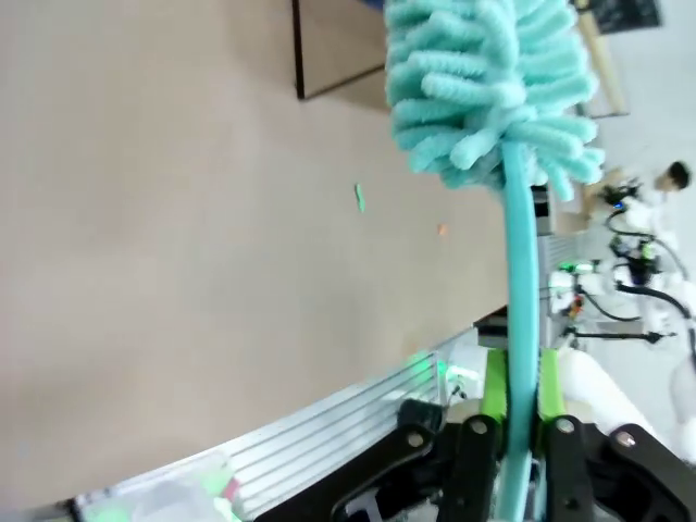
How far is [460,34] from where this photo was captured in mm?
119

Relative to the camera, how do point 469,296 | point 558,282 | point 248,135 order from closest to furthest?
point 248,135 < point 469,296 < point 558,282

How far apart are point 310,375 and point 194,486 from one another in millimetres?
209

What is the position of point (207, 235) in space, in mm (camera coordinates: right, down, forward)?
(-146, -45, 366)

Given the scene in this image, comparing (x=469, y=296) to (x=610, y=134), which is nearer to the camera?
(x=469, y=296)

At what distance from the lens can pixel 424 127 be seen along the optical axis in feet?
0.45

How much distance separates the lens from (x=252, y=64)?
0.41 meters

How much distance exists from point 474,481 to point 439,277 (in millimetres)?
659

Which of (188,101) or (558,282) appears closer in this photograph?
(188,101)

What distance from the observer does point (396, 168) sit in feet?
2.06

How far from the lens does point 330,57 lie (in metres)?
0.50

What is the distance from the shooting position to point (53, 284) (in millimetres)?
239

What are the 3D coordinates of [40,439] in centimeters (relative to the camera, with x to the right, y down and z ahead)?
(-24.2, 12.2, 21.4)

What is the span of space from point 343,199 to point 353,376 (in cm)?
24.3

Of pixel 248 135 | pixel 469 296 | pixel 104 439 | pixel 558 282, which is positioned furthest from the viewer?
pixel 558 282

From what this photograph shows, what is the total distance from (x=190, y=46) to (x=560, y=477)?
0.45 metres

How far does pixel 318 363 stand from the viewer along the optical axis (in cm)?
48.0

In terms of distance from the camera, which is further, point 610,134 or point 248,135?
point 610,134

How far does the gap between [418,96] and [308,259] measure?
355mm

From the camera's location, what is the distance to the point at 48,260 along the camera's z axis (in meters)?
0.23

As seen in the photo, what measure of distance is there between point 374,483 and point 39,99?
0.35 metres

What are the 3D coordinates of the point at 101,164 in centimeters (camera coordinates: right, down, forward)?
(-21.4, -9.8, 27.3)

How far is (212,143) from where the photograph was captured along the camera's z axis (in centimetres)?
37.0
